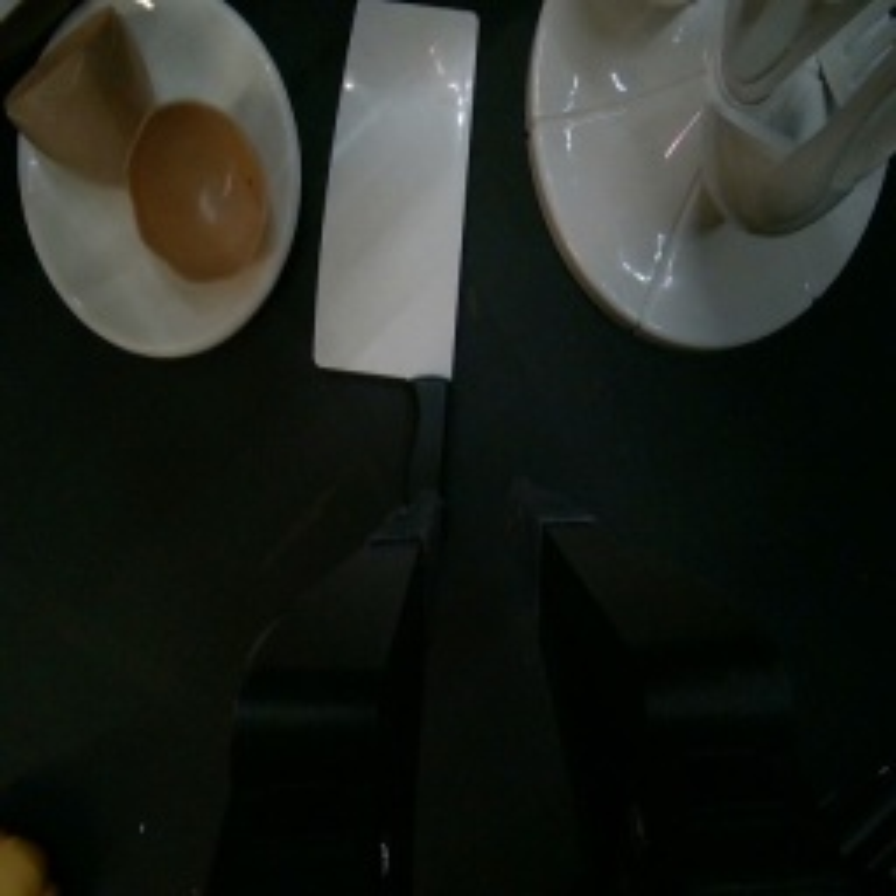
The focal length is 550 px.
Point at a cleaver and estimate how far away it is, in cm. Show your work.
Location: (397, 190)
Edges: (324, 244), (460, 255)
Span in the image = √((460 − 324)² + (255 − 244)²) = 136 px
Real span ≈ 5.2 cm
Depth = focal length × real span ÷ span in the image = 550 × 5.2 ÷ 136 = 21.0 cm
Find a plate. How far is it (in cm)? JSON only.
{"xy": [85, 239], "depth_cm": 19.7}
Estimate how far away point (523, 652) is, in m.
0.22
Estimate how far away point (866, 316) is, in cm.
21.7
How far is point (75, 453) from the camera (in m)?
0.21
